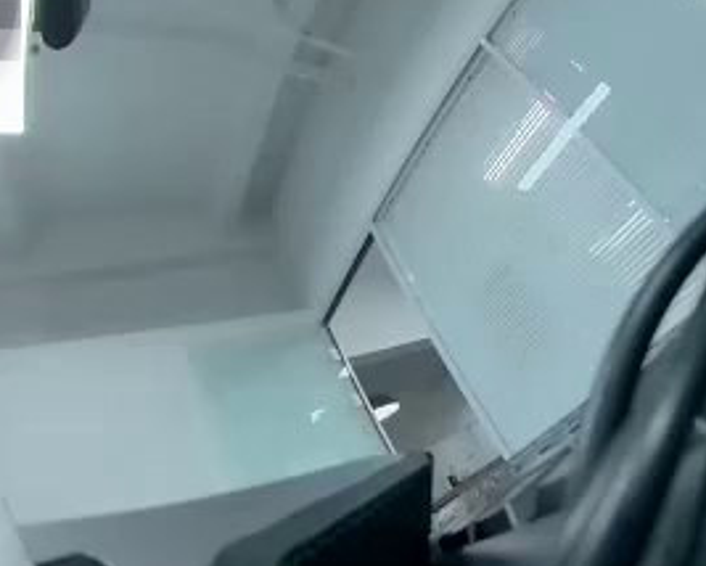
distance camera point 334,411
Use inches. 81.5 in.
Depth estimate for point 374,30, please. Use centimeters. 162.0 cm.
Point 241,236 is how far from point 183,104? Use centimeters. 82.4 cm.
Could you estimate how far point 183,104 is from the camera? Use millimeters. 1942 mm.
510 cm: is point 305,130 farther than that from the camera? No.
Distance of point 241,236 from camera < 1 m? No.
